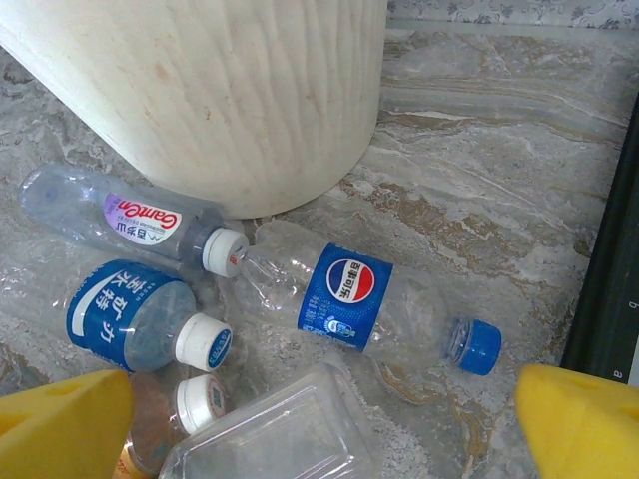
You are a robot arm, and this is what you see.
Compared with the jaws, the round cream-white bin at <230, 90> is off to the left.
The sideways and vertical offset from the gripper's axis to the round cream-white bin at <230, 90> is 0.04 m left and 0.06 m up.
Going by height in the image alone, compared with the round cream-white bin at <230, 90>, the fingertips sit lower.
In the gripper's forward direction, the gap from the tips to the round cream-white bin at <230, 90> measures 0.13 m.
